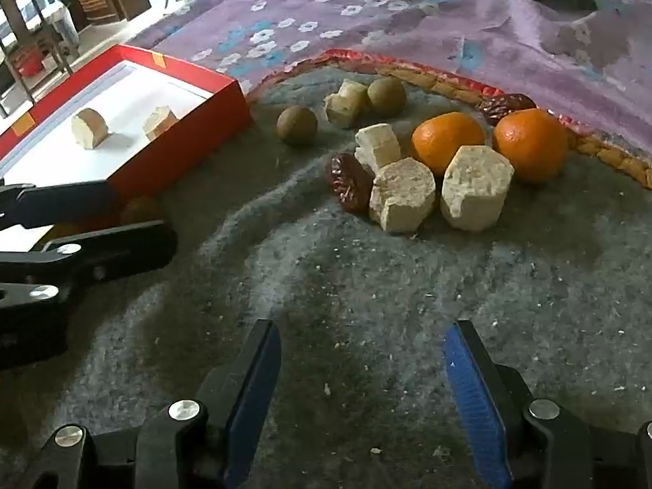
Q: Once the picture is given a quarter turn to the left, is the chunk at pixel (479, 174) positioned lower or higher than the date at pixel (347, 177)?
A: Higher
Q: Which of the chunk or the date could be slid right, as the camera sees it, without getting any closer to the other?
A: The chunk
